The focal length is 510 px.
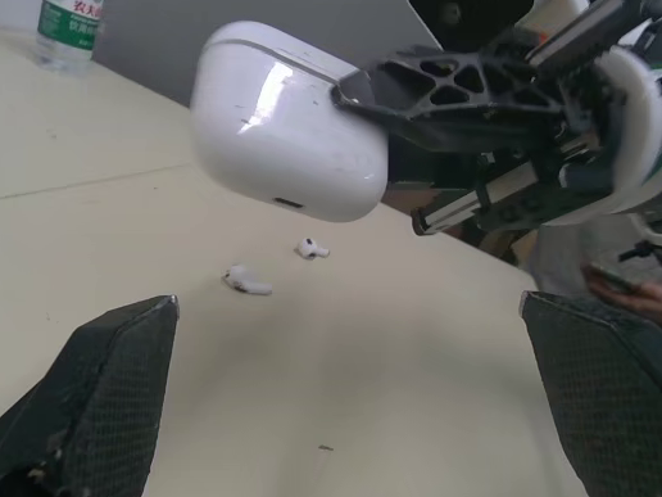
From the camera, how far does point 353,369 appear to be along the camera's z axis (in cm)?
27.7

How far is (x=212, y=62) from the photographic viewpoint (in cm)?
11.5

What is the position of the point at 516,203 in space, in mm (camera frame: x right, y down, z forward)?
(59, -14, 163)

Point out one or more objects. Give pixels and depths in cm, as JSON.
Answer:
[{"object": "lid", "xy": [277, 44], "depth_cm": 12.3}, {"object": "case", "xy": [288, 123], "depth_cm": 11.4}]

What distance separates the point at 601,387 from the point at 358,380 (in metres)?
0.201

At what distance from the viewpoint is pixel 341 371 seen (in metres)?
0.269

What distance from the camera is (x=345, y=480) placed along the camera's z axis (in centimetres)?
19.7

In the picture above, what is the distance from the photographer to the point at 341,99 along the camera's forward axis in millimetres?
123

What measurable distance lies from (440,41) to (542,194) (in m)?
0.076

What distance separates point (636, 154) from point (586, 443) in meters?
0.106

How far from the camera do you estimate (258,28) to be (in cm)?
12.3

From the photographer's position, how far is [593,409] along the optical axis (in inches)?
3.01

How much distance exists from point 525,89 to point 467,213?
5.4cm

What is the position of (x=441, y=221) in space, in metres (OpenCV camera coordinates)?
(0.044, -0.010, 0.201)

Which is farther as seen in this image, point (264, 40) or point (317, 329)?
point (317, 329)

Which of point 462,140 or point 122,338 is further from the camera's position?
point 462,140

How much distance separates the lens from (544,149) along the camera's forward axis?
15.5 cm

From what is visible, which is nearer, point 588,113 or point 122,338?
point 122,338
